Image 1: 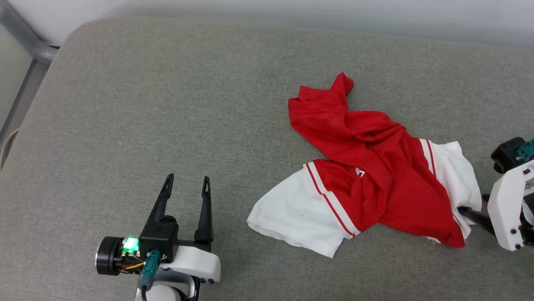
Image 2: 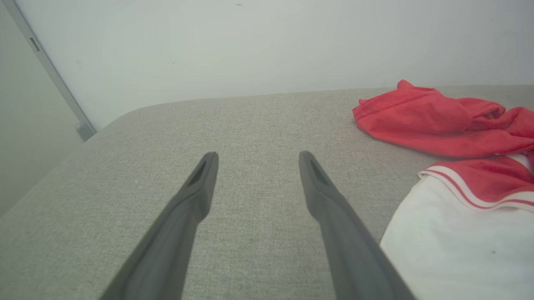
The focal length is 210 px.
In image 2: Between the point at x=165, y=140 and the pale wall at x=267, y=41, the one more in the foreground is the point at x=165, y=140.
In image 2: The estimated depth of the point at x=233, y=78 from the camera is 58.9 centimeters.
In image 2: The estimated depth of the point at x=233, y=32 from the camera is 51.8 centimeters.
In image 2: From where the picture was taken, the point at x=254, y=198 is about 20.5 centimeters away.
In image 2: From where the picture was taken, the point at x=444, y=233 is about 15.8 centimeters away.
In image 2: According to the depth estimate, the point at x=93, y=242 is 18.7 centimeters from the camera.
